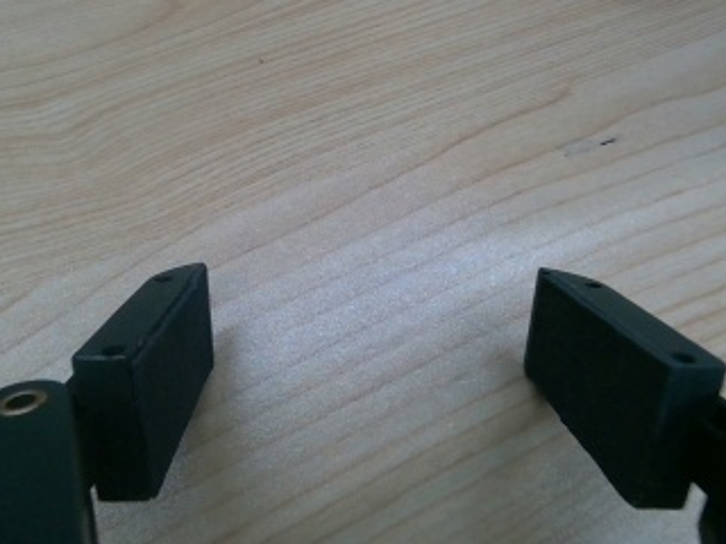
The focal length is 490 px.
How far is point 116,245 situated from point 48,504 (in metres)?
0.083

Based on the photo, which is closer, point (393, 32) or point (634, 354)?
point (634, 354)

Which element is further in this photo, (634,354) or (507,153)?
(507,153)

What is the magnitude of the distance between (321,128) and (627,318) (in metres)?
0.095

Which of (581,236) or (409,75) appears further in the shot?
(409,75)

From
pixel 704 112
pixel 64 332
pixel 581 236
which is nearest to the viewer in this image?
pixel 64 332

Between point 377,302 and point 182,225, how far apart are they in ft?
0.171

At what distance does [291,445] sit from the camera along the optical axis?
97 mm

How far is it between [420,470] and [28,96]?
14.9cm

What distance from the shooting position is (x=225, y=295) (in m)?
0.112

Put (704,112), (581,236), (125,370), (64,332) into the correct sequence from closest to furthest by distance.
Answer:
1. (125,370)
2. (64,332)
3. (581,236)
4. (704,112)

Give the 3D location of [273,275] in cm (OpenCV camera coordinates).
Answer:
(-2.1, 0.1, 11.5)

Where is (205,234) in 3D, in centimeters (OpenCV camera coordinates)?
(-3.9, -0.9, 11.9)

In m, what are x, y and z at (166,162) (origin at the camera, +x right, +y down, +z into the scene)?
(-0.053, -0.030, 0.130)

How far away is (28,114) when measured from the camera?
5.29 inches

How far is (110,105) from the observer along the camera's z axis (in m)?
0.138

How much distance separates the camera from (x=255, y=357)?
4.15 inches

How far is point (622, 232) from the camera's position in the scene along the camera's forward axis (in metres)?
0.129

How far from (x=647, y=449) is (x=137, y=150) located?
13.1 cm

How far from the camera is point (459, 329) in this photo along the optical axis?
4.42 inches

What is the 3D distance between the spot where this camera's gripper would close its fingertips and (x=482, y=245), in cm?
3.4

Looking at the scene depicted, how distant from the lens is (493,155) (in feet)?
0.456

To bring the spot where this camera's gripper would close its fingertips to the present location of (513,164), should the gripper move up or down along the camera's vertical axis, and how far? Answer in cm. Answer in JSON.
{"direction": "up", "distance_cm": 3.7}

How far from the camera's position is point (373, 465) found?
0.317 ft

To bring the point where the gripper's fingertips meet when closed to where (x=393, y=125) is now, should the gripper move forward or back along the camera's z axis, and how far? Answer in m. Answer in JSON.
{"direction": "forward", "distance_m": 0.028}

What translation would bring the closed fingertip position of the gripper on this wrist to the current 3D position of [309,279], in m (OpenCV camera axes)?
(-0.013, -0.006, 0.002)

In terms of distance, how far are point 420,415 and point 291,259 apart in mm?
46
